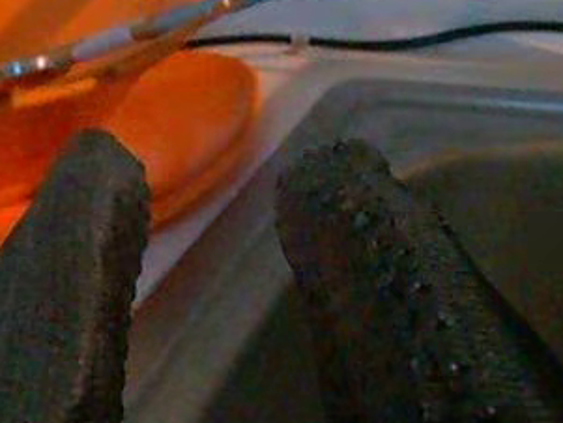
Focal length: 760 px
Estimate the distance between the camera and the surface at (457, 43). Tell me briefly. Approximately 0.391 meters.
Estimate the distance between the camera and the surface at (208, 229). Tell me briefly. Approximately 0.258 meters.
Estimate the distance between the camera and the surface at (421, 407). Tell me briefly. Approximately 0.068 meters.
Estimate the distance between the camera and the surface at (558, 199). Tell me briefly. Approximately 0.310 meters.
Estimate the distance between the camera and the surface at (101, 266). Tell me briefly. Approximately 0.075 meters.
